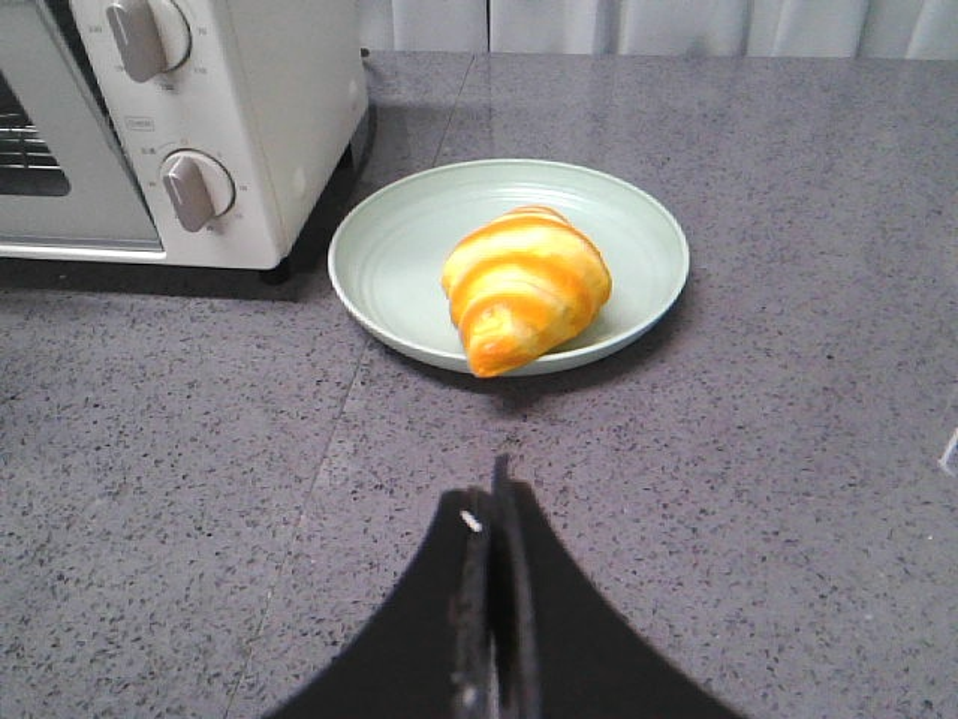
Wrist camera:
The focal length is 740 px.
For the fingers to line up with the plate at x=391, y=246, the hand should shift 55 millimetres left.
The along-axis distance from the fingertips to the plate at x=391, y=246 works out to 337 millimetres.
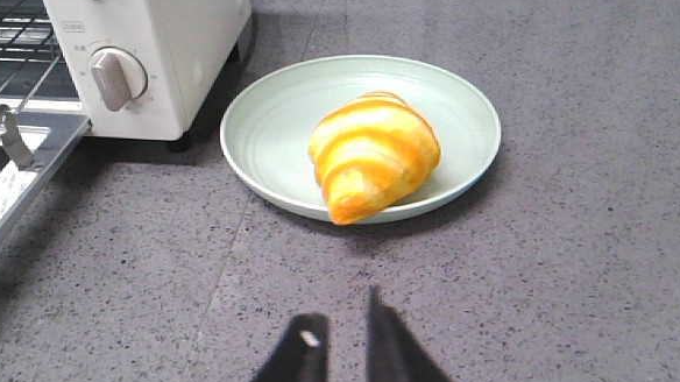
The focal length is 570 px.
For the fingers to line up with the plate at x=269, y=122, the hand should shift 55 millimetres left.
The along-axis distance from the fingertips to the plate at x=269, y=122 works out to 337 millimetres.
